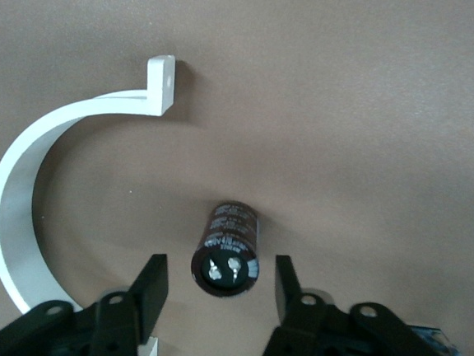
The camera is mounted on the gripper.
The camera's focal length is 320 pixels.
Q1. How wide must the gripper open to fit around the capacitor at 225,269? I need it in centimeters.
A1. ~2.4 cm

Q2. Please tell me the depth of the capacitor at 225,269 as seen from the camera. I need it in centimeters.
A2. ~13.0 cm

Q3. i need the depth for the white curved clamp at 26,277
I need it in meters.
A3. ~0.176 m

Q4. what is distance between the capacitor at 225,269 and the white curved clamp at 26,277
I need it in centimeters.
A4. ~12.4 cm

